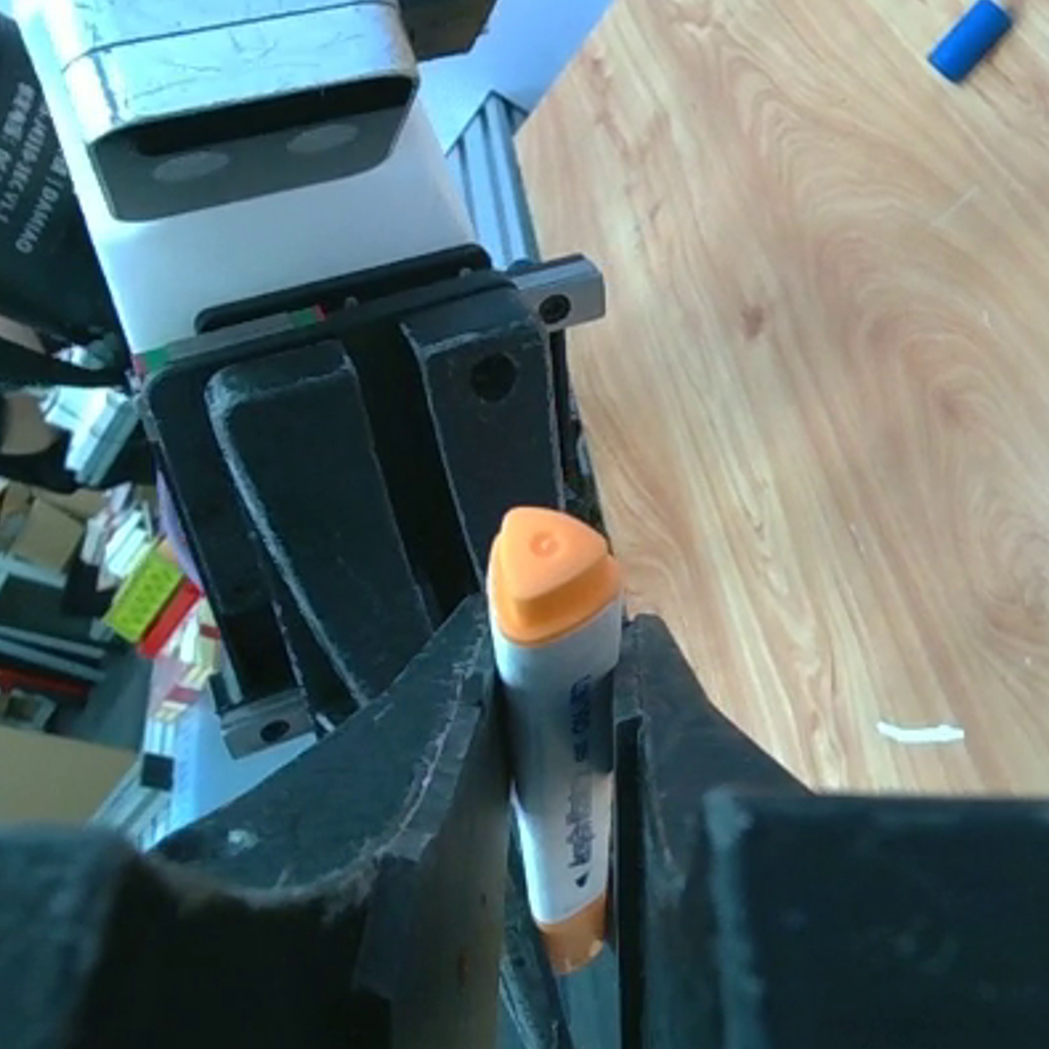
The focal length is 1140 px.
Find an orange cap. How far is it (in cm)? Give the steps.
Pixel: (556, 577)
Opposite edges: (489, 576), (620, 576)
Size in the image = 620 - 489 = 131 px
Actual size ~ 1.3 cm
Distance from the camera = focal length * actual size / size in the image = 1140 * 1.3 / 131 = 11.3 cm
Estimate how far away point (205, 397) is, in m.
0.172
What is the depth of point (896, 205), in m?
0.451
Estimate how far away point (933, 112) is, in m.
0.452
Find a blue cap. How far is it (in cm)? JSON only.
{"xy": [973, 35], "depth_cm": 43.1}
